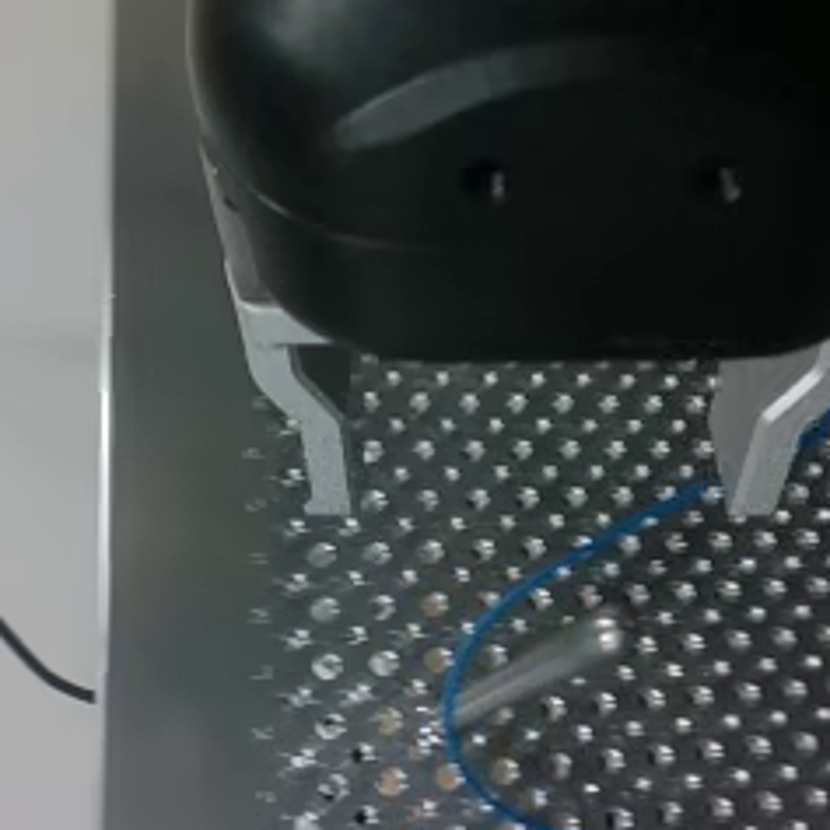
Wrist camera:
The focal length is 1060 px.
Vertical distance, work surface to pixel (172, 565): 0 cm
